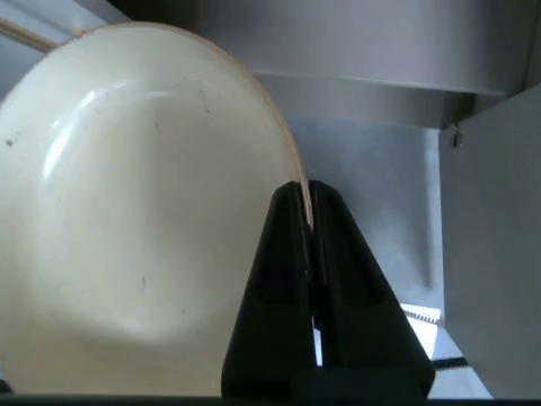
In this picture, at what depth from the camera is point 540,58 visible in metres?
0.39

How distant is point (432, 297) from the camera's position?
0.86 m

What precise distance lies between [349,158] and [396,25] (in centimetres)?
45.5

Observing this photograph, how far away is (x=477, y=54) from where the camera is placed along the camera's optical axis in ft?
1.39

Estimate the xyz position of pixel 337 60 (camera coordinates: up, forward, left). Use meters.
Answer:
(0.173, 0.447, -0.081)

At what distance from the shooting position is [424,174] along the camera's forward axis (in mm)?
843

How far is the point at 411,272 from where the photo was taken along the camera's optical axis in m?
0.86

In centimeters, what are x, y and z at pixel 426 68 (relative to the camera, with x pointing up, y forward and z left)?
(16.0, 43.3, -18.5)

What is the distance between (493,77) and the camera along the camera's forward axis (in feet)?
1.39

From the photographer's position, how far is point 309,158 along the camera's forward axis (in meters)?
0.89

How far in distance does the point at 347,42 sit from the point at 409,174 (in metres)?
0.48

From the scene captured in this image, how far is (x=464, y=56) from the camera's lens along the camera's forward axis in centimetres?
42.6

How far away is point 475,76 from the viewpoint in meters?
0.43

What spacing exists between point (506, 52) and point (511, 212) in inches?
7.28

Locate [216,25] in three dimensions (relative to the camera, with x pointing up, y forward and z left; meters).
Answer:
(0.226, 0.471, 0.068)

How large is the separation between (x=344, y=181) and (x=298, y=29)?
473mm
